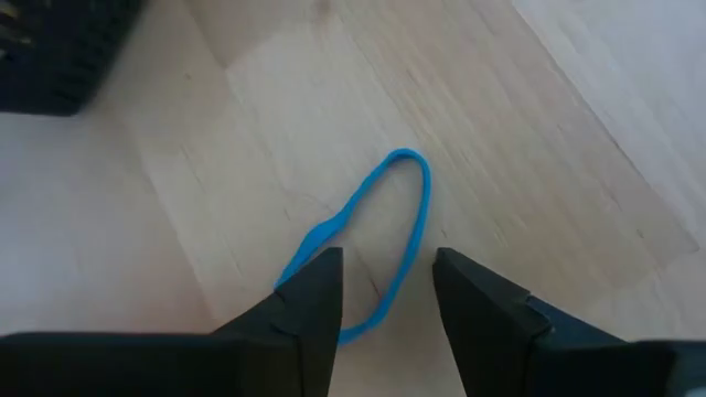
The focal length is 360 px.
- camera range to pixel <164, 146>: 0.135 metres
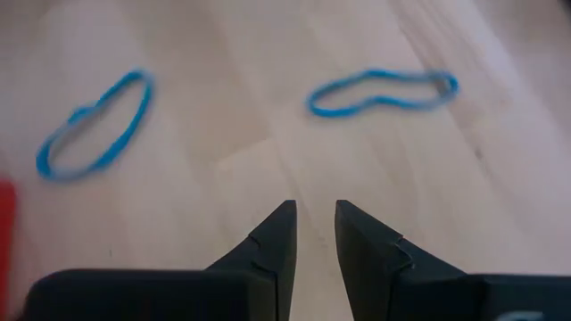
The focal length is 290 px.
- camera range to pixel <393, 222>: 0.148 metres
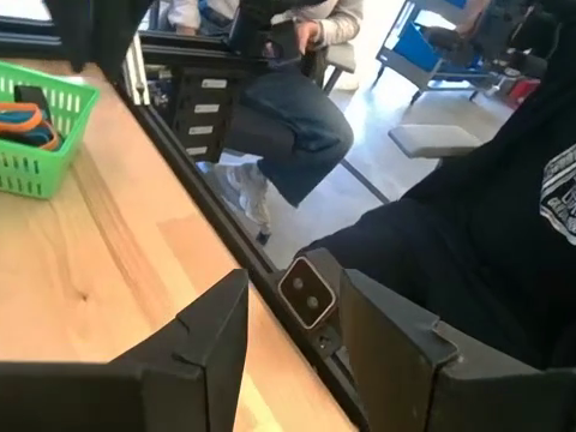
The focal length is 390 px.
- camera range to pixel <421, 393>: 0.064 metres
